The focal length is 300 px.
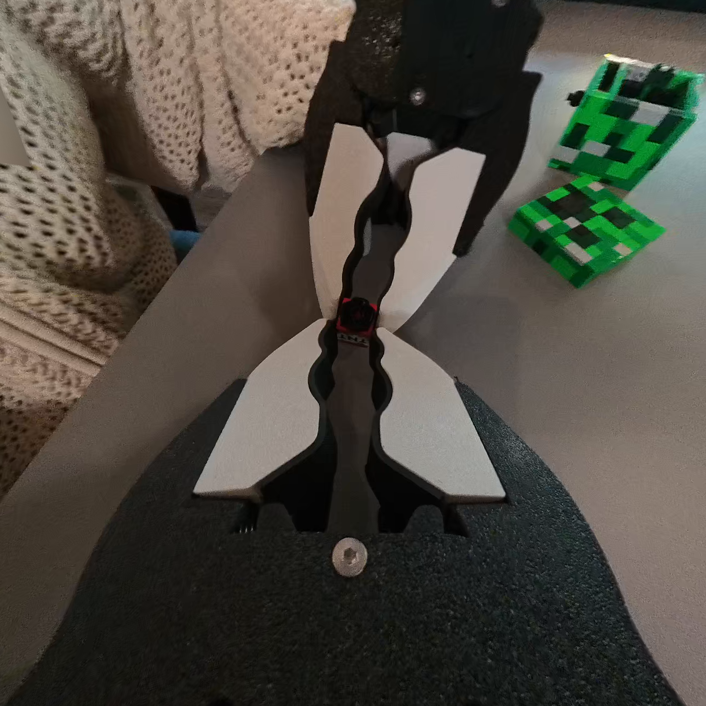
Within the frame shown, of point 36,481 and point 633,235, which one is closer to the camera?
point 36,481

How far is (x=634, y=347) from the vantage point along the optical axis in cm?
17.2

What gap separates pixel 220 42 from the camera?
0.225m

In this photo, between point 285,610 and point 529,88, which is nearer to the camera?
point 285,610

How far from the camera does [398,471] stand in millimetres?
67

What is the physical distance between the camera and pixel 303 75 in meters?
0.223

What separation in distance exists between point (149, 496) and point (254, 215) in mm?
213

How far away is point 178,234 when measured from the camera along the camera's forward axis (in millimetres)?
407

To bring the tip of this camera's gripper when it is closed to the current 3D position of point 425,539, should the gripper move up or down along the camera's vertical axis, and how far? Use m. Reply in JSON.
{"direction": "down", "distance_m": 0.042}

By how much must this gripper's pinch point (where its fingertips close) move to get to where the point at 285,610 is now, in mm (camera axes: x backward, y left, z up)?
(100, 10, -48)

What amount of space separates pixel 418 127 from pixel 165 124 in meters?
0.250

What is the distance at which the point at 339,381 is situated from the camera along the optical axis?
0.166 metres

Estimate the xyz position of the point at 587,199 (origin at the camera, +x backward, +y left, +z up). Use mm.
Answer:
(-201, -159, 104)

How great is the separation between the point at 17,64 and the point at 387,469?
286 millimetres

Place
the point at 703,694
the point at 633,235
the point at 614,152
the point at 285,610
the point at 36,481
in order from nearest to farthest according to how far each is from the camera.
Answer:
the point at 285,610, the point at 703,694, the point at 36,481, the point at 633,235, the point at 614,152

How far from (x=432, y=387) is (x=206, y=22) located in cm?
30.9

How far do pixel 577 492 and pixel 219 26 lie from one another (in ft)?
1.240

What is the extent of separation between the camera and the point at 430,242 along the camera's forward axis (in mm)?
131

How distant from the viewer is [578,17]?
1.194ft

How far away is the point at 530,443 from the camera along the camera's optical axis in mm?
150

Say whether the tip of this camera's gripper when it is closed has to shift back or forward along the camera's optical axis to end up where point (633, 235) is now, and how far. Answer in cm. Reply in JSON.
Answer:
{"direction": "forward", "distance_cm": 4.4}

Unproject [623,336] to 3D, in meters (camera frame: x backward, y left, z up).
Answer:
(-0.176, -0.160, 0.010)

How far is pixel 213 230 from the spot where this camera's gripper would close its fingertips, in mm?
150

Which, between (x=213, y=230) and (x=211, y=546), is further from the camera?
(x=213, y=230)

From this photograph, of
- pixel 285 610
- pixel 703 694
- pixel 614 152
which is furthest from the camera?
pixel 614 152

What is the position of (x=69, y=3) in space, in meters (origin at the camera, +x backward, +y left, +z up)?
(-0.169, 0.161, 0.199)

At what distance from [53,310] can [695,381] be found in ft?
1.219
